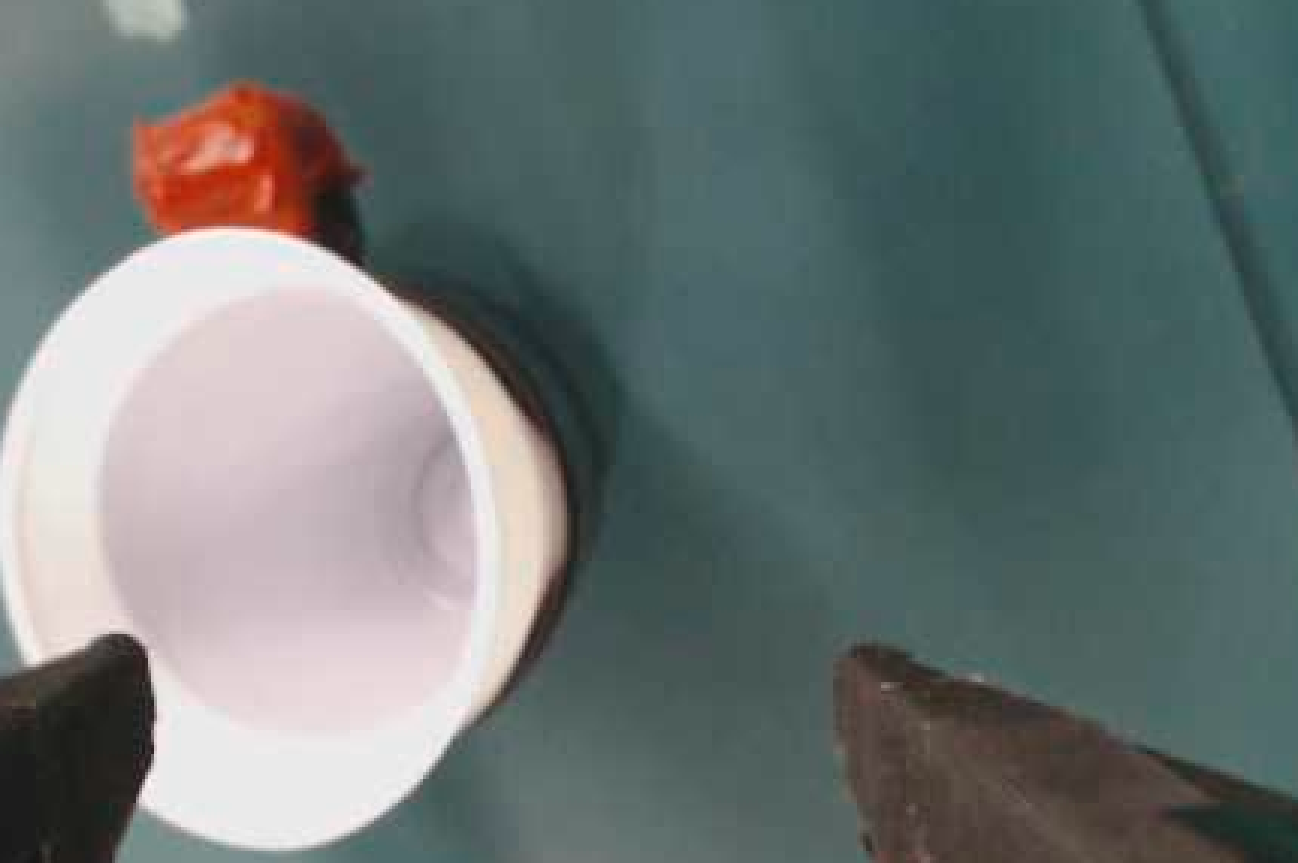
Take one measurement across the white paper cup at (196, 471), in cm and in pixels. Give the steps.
Real span ≈ 7.8 cm
Endpoints: (48, 335), (470, 723)
Span in the image = √((470 − 48)² + (723 − 335)²) = 573 px
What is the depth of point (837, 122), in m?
0.32
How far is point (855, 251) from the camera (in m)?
0.32
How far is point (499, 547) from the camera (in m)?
0.24
